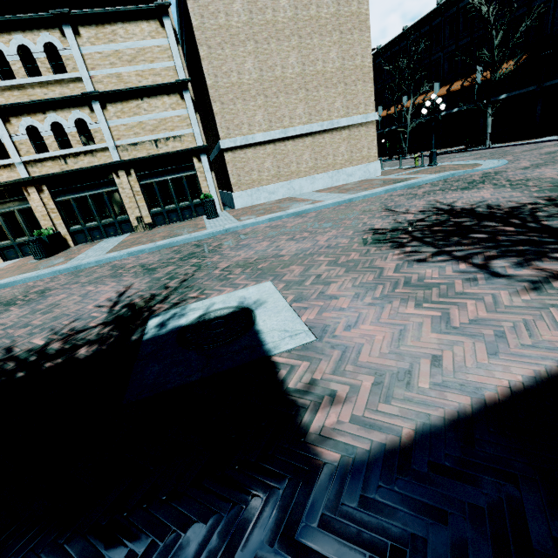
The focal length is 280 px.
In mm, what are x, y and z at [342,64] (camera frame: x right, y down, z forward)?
(3402, -11520, 15016)

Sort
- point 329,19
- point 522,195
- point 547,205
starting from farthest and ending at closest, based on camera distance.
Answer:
point 329,19 > point 522,195 > point 547,205

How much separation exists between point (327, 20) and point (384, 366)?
18234 mm

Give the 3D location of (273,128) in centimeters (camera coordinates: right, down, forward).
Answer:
(-31, -810, 1502)

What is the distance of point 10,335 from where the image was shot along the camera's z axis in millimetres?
4945

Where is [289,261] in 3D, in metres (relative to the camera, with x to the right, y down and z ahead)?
(0.23, -0.37, 5.76)

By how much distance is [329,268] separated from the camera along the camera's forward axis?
4.97 meters

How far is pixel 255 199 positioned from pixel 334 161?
206 inches

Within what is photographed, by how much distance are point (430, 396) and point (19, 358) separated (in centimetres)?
527

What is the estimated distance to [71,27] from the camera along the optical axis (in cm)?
1161

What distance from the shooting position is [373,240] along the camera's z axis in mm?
5980

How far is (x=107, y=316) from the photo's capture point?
16.0 ft

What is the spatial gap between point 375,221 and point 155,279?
18.7 ft

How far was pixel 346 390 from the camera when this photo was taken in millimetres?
2338

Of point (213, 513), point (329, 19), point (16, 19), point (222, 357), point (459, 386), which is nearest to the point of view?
point (213, 513)

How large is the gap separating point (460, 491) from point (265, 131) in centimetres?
1630

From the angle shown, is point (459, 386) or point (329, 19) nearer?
point (459, 386)

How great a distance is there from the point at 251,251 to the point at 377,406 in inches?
212

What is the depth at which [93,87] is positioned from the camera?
40.5 feet

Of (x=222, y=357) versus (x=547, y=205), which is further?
(x=547, y=205)

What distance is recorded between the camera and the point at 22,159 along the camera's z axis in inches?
488

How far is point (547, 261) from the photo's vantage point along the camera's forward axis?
3674 millimetres

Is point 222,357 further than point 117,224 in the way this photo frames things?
No
